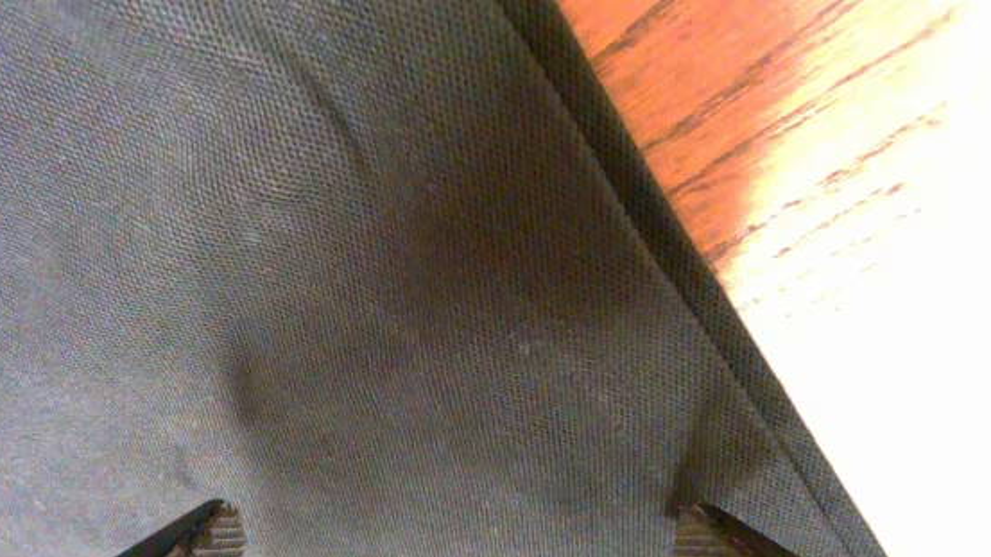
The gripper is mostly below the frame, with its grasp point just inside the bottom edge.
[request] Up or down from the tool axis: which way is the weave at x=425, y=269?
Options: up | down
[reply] up
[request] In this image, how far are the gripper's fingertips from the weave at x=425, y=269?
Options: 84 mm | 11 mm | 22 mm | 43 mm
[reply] 43 mm
